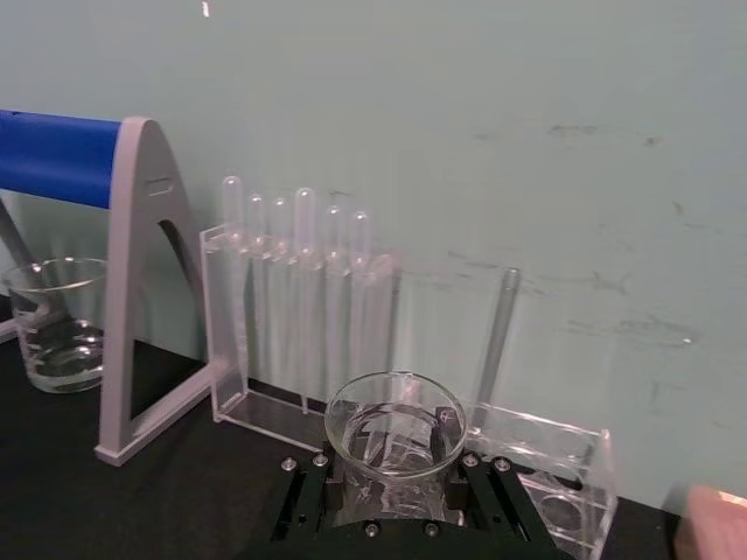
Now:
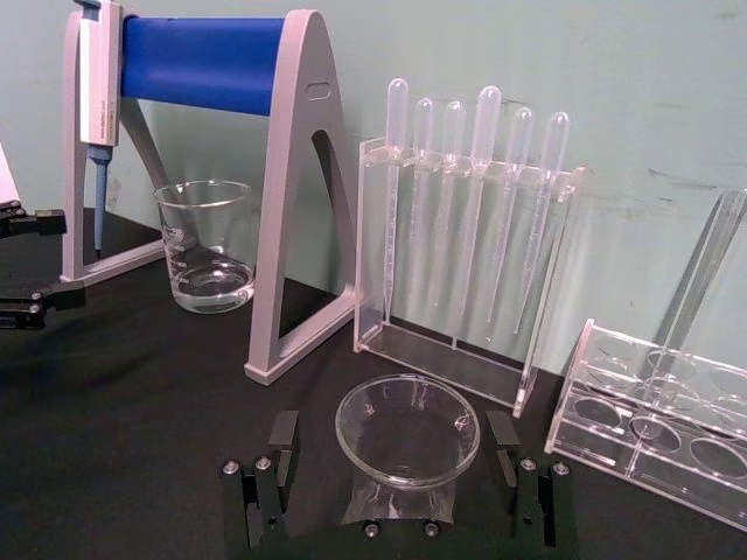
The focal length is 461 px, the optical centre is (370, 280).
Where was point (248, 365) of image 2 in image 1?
[98, 448]
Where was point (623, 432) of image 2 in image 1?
hidden
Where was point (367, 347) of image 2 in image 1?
[227, 416]
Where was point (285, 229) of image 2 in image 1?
[130, 314]
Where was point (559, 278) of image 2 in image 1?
[393, 342]
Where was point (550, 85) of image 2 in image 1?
[365, 181]
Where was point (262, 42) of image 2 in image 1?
[102, 142]
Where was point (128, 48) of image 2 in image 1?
out of view
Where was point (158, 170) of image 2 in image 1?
[19, 248]
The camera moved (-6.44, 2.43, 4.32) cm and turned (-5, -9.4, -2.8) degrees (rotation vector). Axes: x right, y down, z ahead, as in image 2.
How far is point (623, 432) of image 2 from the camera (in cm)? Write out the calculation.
Match in image 1: hidden, so can't triangulate
Estimated depth ~ 32.3 cm
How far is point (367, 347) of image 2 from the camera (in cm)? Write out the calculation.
Match in image 1: (227, 416)
Lens distortion: small
Without the rotation = (227, 416) rotated by (5, 9.4, 2.8) degrees = (304, 364)
Disparity in x = 304 - 367 = -63 px
Pixels from centre = 304 - 370 = -66 px
Depth = (focal length * move right - pixels from centre * move ahead) / disparity = (461 * (-6.44) - (-66) * 4.32) / (-63) = (-2968.84 - (-285.12)) / (-63) = -2683.72 / (-63) = 42.6 cm
